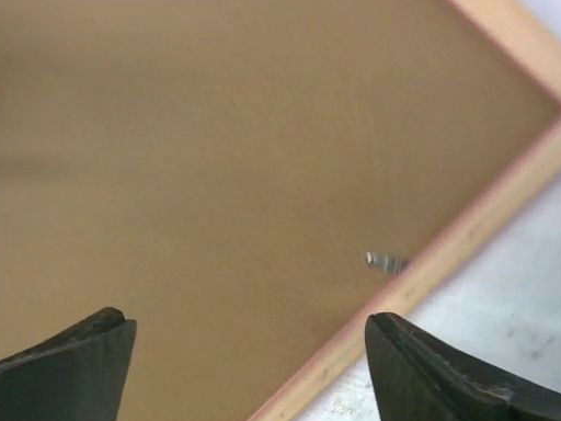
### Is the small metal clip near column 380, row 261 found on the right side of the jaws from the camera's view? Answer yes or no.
yes

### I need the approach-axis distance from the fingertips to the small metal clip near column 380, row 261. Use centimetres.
8.7

